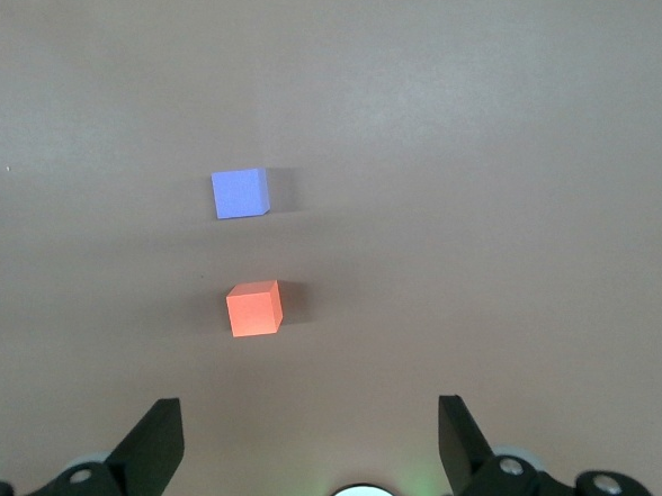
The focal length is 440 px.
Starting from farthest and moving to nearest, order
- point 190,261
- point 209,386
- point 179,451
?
1. point 209,386
2. point 190,261
3. point 179,451

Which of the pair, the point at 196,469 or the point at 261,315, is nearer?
the point at 261,315

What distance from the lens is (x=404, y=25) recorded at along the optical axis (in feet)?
1.848

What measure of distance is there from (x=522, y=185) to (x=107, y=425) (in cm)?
74.9

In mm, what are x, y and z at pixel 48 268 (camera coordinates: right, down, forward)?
(-426, 31, 661)

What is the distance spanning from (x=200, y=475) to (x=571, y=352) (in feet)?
2.069

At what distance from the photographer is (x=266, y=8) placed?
0.567 m

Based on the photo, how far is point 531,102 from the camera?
57.6 cm

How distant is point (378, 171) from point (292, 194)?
0.414ft

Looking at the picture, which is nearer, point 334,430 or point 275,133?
point 275,133

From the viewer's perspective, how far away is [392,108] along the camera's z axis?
0.587m

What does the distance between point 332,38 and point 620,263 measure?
51.7 cm

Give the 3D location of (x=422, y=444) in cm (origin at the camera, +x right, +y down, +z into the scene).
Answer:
(14.9, 31.9, 70.0)

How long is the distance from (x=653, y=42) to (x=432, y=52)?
0.936ft

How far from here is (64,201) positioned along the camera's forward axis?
63.8 centimetres

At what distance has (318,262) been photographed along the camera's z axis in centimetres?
64.1

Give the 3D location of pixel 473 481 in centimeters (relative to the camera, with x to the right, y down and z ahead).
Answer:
(3.4, 5.5, 10.1)

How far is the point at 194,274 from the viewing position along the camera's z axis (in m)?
0.654

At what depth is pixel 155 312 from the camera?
0.670 metres

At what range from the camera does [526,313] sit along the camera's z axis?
2.108 feet

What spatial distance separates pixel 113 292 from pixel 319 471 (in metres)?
0.438

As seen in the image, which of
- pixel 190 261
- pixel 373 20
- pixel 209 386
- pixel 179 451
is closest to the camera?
pixel 179 451

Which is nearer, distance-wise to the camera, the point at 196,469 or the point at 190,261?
the point at 190,261
